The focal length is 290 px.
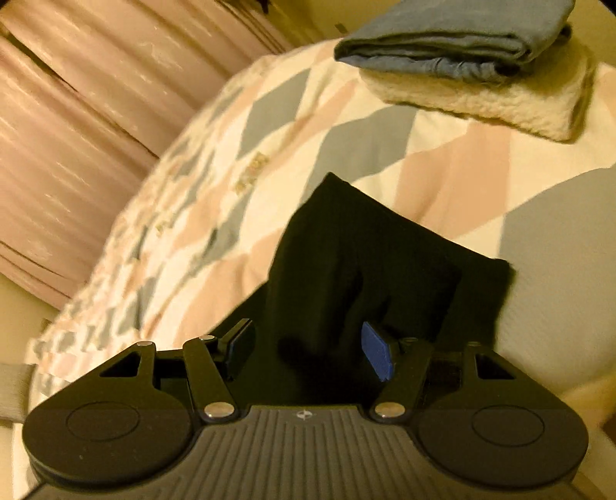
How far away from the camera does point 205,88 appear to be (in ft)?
4.844

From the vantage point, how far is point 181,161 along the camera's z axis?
884mm

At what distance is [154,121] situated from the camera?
4.718ft

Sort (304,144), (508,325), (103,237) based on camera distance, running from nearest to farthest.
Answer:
(508,325)
(304,144)
(103,237)

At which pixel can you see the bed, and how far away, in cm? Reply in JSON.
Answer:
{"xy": [462, 169], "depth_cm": 21.0}

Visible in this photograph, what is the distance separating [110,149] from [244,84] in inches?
44.65

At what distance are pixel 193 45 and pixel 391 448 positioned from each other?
197.7 centimetres

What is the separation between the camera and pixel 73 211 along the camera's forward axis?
1434mm

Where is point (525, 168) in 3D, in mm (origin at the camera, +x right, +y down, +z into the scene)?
(164, -69, 161)

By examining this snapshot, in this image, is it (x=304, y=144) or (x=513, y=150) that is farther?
(x=304, y=144)

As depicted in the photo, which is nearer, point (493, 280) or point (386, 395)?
point (386, 395)

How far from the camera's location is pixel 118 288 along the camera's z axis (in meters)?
0.666

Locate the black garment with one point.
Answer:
(370, 277)

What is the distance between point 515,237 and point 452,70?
15.3 cm

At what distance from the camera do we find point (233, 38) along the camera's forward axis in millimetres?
1377

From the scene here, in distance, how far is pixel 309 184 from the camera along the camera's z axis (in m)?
0.323

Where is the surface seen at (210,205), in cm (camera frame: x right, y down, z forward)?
(-18.3, -10.7, 51.9)

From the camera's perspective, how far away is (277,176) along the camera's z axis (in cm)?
38.9

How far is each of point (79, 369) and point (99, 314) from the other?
8.46 inches
